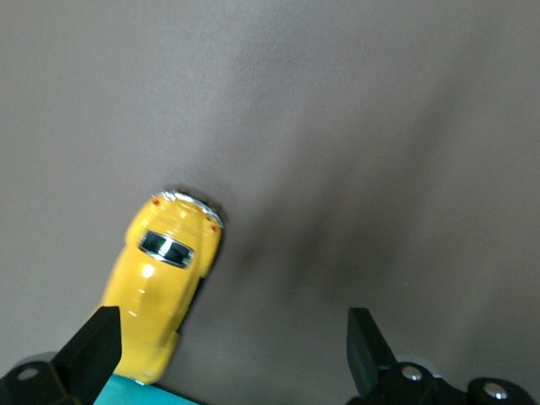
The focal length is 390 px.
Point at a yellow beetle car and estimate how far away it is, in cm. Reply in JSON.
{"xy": [174, 233], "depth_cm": 18.5}
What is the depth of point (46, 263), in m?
0.22
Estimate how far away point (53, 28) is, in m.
0.20
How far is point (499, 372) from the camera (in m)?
0.23
